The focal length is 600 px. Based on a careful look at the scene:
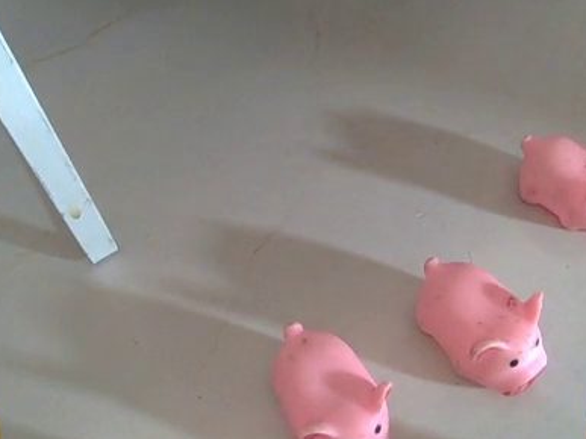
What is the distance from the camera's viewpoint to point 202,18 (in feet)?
1.048

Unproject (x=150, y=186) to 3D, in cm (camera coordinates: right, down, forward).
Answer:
(-6.2, -1.4, 25.8)

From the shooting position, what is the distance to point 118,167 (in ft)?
0.867

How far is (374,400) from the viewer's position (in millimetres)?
181

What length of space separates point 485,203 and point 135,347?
0.151 metres

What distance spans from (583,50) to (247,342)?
0.224m

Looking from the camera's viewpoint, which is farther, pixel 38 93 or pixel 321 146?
pixel 38 93

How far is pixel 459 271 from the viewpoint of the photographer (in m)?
0.205

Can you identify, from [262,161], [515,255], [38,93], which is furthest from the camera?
[38,93]

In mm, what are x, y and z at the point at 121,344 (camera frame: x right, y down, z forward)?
(-63, 46, 219)

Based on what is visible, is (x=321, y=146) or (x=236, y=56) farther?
(x=236, y=56)

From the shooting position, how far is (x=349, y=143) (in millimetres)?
269

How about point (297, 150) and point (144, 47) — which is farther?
point (144, 47)

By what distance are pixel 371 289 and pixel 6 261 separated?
147 mm

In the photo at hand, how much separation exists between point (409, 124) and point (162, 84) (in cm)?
12.2

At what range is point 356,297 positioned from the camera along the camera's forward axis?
22.8cm

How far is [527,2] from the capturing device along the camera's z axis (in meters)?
0.321

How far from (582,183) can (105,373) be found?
18.9 centimetres

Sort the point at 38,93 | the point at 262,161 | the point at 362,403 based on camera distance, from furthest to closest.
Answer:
the point at 38,93
the point at 262,161
the point at 362,403

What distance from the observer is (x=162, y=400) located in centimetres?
20.8

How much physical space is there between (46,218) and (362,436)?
158 millimetres

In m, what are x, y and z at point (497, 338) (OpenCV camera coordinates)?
(0.064, 0.037, 0.190)

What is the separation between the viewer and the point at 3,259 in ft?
0.785
